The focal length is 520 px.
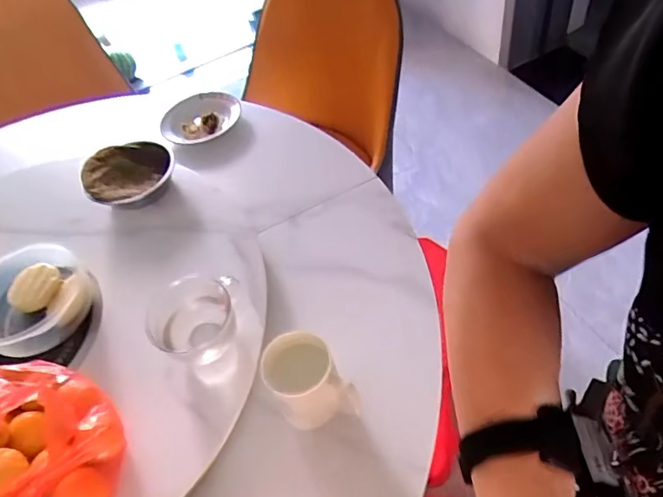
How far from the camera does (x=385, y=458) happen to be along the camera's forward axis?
60.2 centimetres

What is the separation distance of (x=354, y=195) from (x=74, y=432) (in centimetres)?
52.2

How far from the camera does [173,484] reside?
1.914 feet

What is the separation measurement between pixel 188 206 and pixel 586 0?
2176 mm

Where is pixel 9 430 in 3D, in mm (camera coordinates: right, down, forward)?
(-351, 199, 563)

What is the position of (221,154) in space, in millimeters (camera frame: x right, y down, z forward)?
(-200, -171, 954)

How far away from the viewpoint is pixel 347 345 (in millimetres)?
728

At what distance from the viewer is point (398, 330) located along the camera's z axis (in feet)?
2.411

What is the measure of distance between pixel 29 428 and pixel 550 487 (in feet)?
1.785

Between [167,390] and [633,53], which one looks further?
[167,390]

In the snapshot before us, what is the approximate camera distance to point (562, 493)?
0.963ft

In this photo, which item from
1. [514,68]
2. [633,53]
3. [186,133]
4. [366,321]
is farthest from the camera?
[514,68]

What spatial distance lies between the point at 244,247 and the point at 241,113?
337 millimetres

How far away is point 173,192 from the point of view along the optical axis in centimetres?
88.7

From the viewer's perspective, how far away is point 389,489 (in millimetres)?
576

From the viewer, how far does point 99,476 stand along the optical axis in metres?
0.558

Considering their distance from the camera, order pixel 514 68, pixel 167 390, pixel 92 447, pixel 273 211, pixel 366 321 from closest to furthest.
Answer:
pixel 92 447, pixel 167 390, pixel 366 321, pixel 273 211, pixel 514 68

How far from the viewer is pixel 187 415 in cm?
62.4

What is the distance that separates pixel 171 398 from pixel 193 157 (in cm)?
48.3

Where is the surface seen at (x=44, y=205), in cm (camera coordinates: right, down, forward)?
(-50.7, -7.5, 92.6)

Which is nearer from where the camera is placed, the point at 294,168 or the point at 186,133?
the point at 294,168

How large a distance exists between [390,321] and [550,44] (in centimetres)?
204.8
